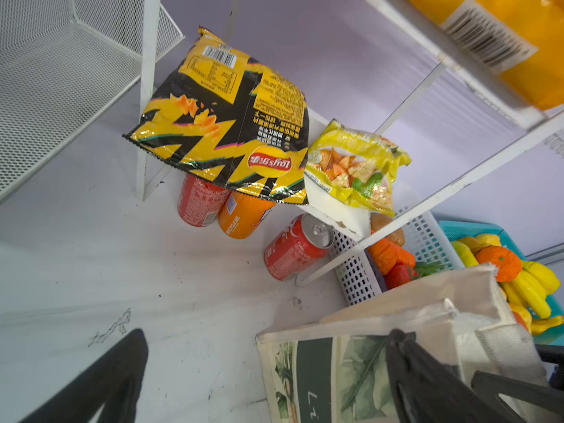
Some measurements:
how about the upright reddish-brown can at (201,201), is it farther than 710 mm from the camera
No

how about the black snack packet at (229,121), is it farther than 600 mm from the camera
No

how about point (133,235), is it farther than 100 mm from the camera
Yes

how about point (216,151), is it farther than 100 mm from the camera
Yes

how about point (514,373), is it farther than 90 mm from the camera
Yes

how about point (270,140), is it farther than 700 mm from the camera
No

